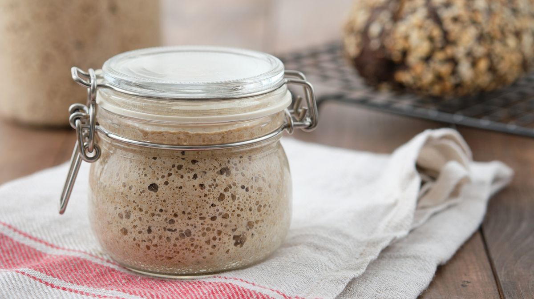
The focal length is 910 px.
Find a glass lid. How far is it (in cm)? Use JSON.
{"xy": [193, 73], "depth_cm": 46.9}
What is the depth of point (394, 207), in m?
0.557
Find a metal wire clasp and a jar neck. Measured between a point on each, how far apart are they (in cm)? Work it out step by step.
Metal wire clasp: at (89, 124), depth: about 46.8 cm
Jar neck: at (192, 118), depth: about 44.4 cm
Difference in the image plane: about 5.5 cm
Depth difference = 46.8 - 44.4 = 2.4 cm
Total distance = sqrt(difference in the image plane^2 + depth difference^2) = sqrt(5.5^2 + 2.4^2) = 6.0 cm
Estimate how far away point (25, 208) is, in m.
0.548
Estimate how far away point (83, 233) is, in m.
0.529
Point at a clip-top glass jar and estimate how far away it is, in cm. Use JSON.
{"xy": [188, 155], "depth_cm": 45.2}
